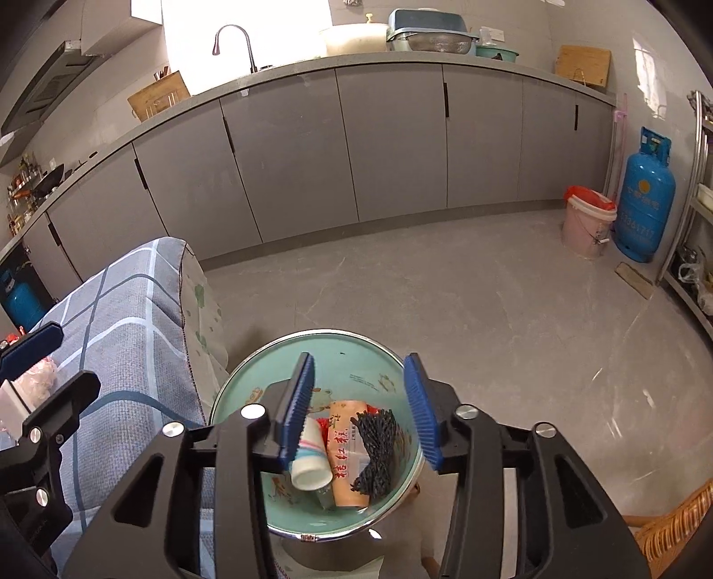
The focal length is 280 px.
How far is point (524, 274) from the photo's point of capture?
0.90 metres

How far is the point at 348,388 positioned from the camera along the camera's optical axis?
1.180 ft

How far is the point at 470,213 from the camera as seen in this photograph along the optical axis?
46.94 inches

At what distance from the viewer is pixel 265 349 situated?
29.2 centimetres

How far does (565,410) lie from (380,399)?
0.55 metres

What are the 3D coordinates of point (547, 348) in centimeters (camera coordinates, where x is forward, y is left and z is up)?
(65.3, -55.7, -16.5)

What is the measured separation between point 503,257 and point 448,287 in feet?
1.01

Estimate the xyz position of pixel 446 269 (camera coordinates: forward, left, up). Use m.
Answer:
(0.972, -0.328, 0.086)

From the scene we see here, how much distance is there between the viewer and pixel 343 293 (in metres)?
0.95

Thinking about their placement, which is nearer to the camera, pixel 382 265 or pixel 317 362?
pixel 317 362

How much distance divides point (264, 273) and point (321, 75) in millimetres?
814

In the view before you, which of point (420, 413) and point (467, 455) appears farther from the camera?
point (420, 413)

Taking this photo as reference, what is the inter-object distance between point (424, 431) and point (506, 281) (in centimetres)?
95.7

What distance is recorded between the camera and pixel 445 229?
45.88 inches

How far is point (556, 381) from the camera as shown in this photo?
573 millimetres

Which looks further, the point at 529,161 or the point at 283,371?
the point at 529,161

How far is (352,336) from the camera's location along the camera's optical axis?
0.29 metres

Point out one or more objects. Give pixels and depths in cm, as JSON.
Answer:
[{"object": "mint-green enamel basin", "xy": [250, 392], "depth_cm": 28.7}]
